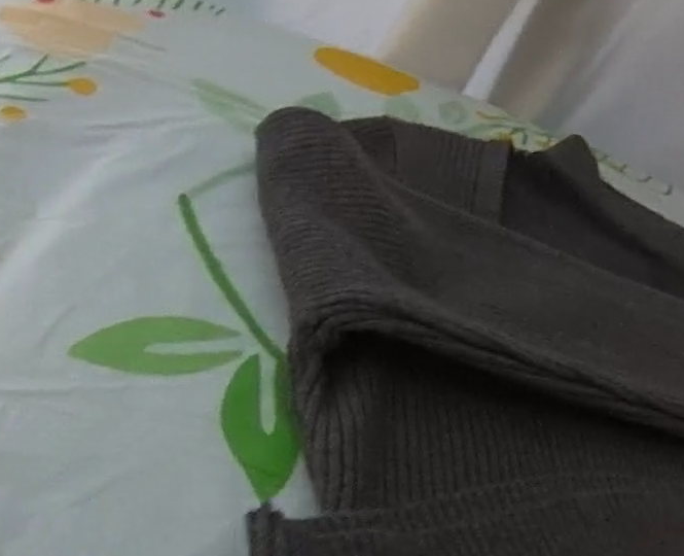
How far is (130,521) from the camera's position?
0.618 ft

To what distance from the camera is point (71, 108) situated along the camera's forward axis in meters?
0.320

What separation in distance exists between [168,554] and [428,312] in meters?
0.109

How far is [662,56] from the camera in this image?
49.8 centimetres

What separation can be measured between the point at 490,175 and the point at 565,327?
0.113 metres

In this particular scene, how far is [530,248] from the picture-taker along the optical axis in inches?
12.90

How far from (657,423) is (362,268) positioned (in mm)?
128

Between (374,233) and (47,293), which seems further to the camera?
(374,233)

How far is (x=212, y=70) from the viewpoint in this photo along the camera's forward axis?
1.258ft

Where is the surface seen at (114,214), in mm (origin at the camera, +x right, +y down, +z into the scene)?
(-84, -25, 279)

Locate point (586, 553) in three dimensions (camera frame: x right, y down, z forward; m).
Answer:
(0.079, 0.085, 0.224)

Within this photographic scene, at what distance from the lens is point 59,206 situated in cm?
27.1

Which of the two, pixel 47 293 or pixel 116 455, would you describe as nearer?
pixel 116 455

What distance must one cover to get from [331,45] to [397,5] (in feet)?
0.172

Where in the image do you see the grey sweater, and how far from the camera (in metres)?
(611, 507), 0.244 metres

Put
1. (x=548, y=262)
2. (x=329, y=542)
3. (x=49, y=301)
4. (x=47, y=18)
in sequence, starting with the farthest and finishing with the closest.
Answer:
(x=47, y=18)
(x=548, y=262)
(x=49, y=301)
(x=329, y=542)

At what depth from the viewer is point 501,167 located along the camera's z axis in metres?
0.380

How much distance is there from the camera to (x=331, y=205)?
0.282 m
